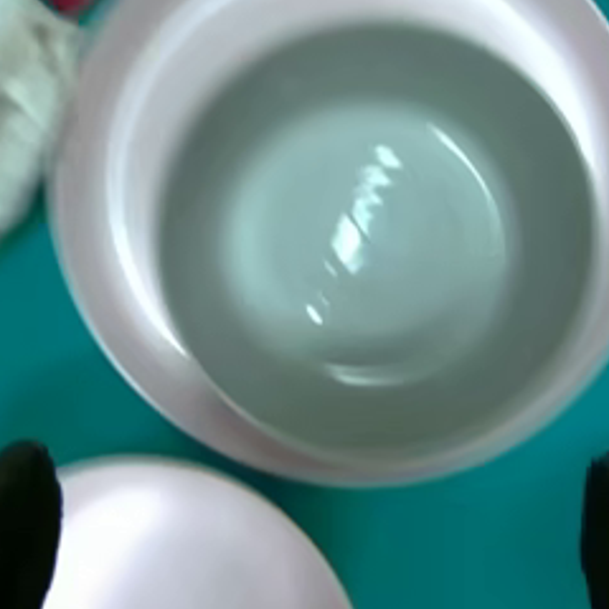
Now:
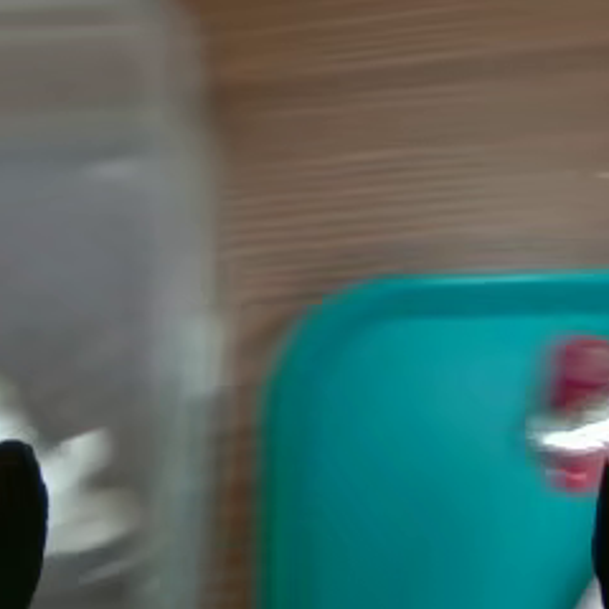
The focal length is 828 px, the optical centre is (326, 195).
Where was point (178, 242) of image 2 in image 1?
out of view
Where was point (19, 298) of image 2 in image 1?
out of view
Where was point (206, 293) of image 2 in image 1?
out of view
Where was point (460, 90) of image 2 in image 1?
out of view
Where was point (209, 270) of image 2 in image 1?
out of view
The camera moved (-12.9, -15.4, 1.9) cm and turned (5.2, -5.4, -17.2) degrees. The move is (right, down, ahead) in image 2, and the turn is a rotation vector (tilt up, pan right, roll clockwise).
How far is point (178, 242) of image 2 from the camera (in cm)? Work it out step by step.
In image 1: out of view, so can't triangulate
Estimated depth ≈ 30.6 cm
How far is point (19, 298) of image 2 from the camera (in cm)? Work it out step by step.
In image 1: out of view, so can't triangulate
Estimated depth ≈ 30.3 cm
